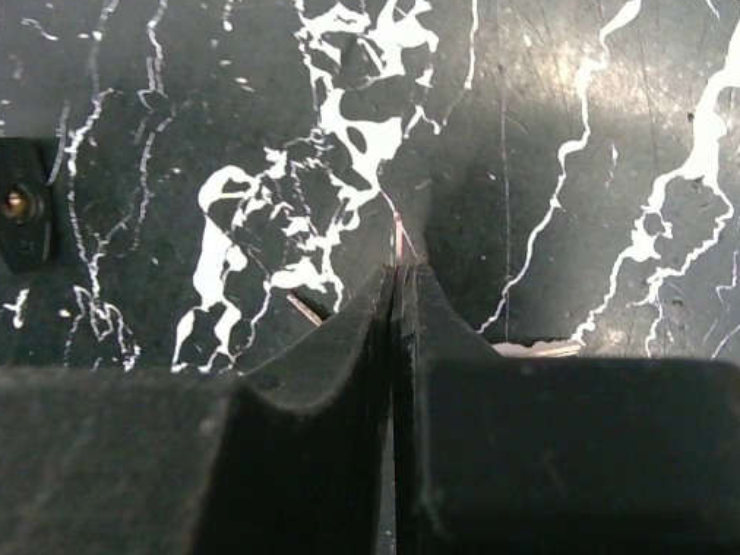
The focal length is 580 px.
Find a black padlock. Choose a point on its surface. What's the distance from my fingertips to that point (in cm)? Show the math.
Where the fingertips would meet: at (396, 275), depth ≈ 14.9 cm
Black padlock: at (6, 218), depth ≈ 18.7 cm
Forward = object depth - fingertip depth = 18.7 - 14.9 = 3.8 cm
Right of the fingertips ≈ -13.0 cm
Down from the fingertips ≈ -1.4 cm
Straight-line distance = √(forward² + right² + down²) = √(3.8² + (-13.0)² + (-1.4)²) = 13.6 cm
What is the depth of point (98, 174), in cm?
20.0
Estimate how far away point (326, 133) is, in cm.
18.4
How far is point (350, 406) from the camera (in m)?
0.069
